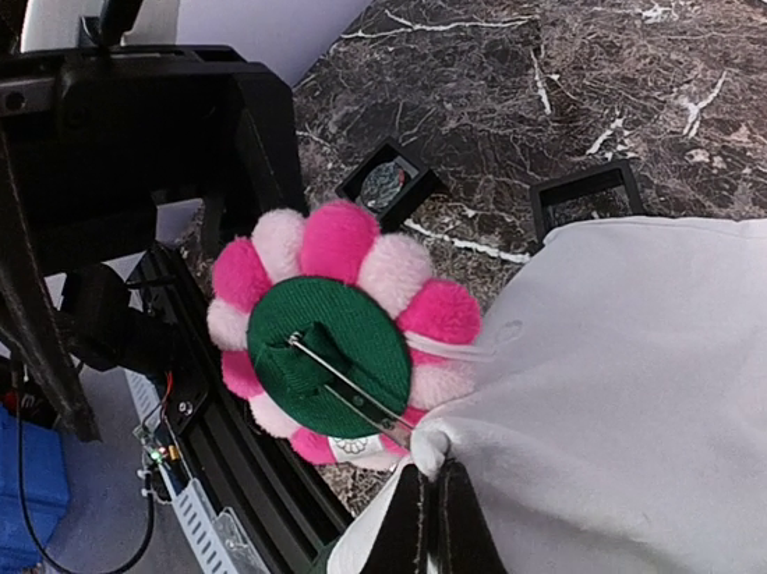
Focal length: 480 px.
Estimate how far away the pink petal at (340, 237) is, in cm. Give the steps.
Real span ≈ 1.7 cm
Edge pixels: (332, 278), (348, 203)
Apparent span = √((348 − 332)² + (278 − 203)²) = 77 px
Distance from the camera = focal length × real span / apparent span = 480 × 1.7 / 77 = 10.6 cm
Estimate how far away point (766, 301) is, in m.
0.21
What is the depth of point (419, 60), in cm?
47.5
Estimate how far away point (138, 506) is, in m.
0.38
